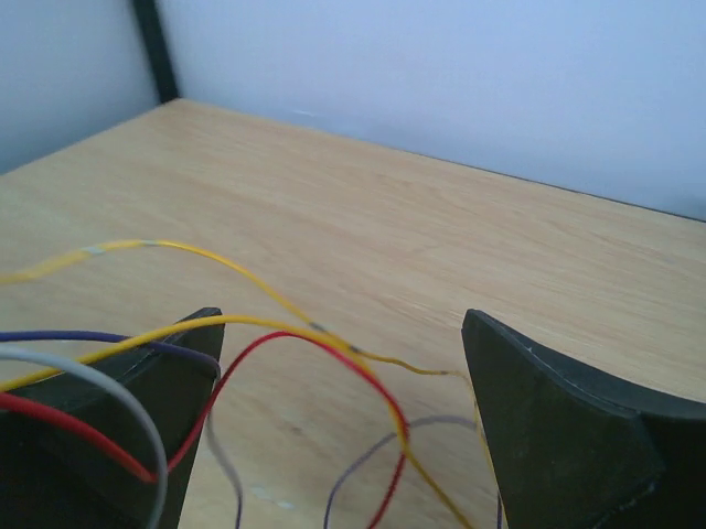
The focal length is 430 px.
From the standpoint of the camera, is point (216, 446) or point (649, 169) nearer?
point (216, 446)

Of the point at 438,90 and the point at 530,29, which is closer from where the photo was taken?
the point at 530,29

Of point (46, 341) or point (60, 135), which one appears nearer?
point (46, 341)

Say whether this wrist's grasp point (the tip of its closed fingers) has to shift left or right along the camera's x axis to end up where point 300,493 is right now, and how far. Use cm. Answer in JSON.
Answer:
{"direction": "left", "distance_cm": 2.4}

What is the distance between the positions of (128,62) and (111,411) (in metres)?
0.705

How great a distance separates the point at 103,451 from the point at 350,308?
10.22 inches

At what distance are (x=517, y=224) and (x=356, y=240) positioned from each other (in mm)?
156

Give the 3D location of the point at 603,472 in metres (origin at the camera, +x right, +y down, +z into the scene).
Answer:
(0.040, 0.033, 0.070)

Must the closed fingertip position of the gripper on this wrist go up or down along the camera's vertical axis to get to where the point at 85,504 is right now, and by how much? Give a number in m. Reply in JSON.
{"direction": "down", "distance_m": 0.023}

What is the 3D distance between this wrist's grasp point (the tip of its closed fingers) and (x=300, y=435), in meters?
0.136

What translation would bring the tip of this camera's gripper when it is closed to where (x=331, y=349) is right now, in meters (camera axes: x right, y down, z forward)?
(-0.011, 0.040, 0.154)

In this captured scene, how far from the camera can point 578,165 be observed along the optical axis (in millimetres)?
479

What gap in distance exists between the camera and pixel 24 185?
0.478 m

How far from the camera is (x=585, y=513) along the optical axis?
0.251 feet

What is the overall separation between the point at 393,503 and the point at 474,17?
1.466 feet

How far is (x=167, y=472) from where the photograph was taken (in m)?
0.105

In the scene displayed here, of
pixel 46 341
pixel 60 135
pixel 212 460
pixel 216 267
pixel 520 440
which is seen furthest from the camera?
pixel 60 135

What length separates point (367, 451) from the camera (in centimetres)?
24.7

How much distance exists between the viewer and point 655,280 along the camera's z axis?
0.354 metres

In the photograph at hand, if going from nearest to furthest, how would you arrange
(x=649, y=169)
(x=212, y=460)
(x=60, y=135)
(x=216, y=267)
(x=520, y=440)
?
(x=520, y=440) → (x=212, y=460) → (x=216, y=267) → (x=649, y=169) → (x=60, y=135)

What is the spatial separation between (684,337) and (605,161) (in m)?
0.230

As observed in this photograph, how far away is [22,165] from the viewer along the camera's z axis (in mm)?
556

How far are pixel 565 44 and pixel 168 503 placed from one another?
485 millimetres

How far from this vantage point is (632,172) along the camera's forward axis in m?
0.458

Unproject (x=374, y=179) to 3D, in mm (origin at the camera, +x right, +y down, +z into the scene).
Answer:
(21, -97, 480)

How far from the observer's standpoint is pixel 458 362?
29.4cm

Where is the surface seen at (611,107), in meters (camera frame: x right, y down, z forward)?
(0.257, -0.160, 0.431)
